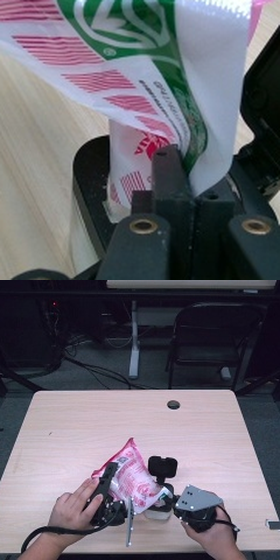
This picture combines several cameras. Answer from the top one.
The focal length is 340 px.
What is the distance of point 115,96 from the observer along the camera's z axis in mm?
93

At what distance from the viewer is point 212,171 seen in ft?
0.27

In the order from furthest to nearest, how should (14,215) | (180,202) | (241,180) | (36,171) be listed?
1. (36,171)
2. (14,215)
3. (241,180)
4. (180,202)

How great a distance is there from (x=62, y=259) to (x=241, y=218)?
0.478ft

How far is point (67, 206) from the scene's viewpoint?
216 mm

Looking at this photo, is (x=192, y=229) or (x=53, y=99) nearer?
(x=192, y=229)

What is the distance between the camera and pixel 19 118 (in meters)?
0.26

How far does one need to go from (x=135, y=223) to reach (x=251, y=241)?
0.080 ft

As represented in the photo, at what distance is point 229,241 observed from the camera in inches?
2.78

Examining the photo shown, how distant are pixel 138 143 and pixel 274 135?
0.07 m

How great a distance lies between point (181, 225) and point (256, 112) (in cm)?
10.0

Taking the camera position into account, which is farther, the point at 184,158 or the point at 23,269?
the point at 23,269

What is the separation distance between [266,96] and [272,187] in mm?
42

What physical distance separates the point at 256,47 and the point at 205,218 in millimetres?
376

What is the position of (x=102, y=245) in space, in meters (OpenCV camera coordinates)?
(-0.013, 0.036, 0.116)

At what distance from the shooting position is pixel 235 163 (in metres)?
0.16

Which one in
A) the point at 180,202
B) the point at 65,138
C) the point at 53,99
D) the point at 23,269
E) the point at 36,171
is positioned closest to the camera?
the point at 180,202

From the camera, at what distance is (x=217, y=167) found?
0.08 m

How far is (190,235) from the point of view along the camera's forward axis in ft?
0.26

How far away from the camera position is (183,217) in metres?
0.08

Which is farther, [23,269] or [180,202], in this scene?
[23,269]

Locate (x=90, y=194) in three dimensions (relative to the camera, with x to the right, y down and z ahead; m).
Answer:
(-0.018, 0.020, 0.123)

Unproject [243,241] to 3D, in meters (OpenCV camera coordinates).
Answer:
(0.021, 0.021, 0.066)
